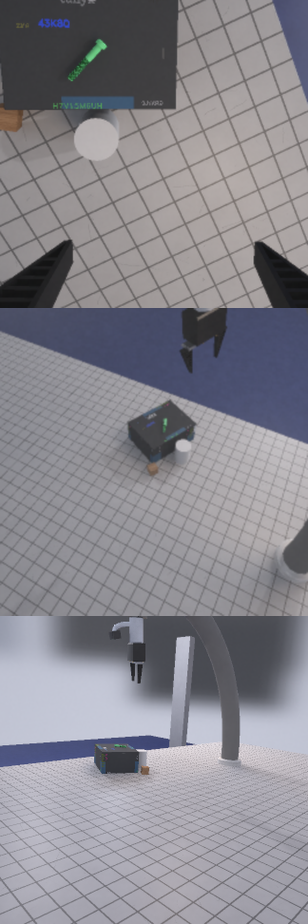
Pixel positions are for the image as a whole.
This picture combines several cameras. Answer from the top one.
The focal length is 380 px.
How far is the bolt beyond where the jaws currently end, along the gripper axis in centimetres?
19.3
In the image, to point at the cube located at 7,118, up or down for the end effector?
up
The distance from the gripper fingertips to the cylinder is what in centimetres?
22.6
